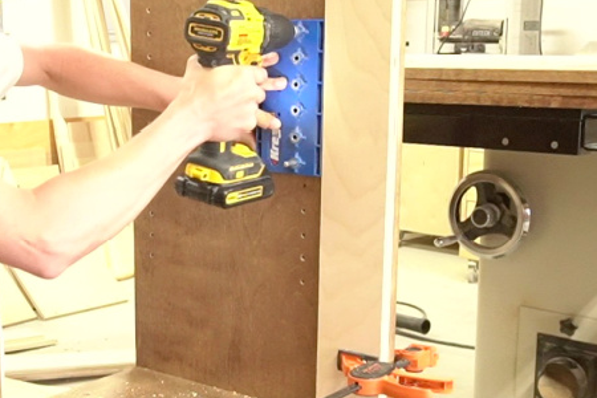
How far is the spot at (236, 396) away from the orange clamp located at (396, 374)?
0.2 m
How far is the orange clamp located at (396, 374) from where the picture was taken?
1.5 m
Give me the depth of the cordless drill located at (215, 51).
1.5 m
